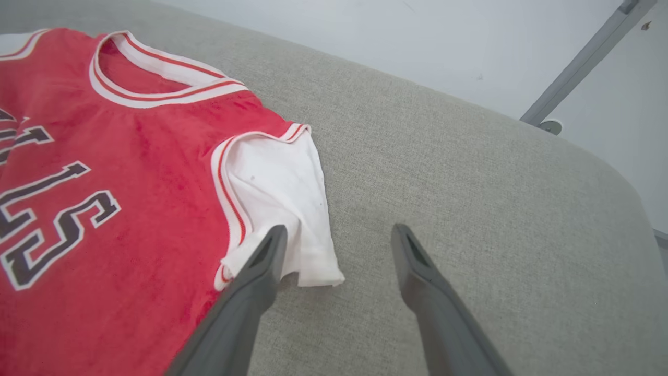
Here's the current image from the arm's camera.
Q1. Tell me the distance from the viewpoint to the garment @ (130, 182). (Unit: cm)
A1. I'd estimate 18.2cm.

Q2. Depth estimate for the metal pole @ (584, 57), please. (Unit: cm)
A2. Depth: 37.2cm.

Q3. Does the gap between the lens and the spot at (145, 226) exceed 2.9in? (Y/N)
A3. Y

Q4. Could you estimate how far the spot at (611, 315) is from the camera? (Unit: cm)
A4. Looks like 20.3cm.

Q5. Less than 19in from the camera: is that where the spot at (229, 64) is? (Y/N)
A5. Y

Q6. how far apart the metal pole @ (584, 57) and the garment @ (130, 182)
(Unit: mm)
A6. I'd say 597mm.

